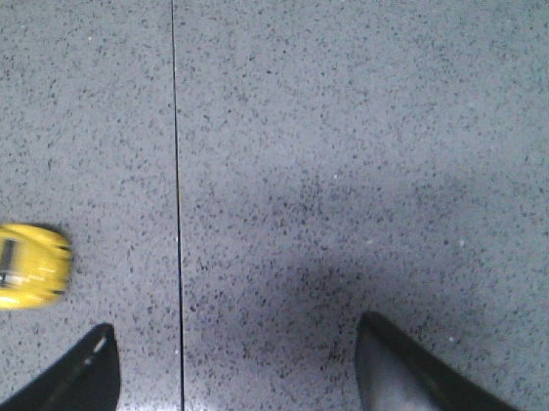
(1) Looking at the image, does the yellow beetle sit to the right of the end effector? (Y/N)
Solution: N.
(2) If the end effector travels 8 cm straight along where it's pointed, does it stop short of the yellow beetle? (Y/N)
Solution: Y.
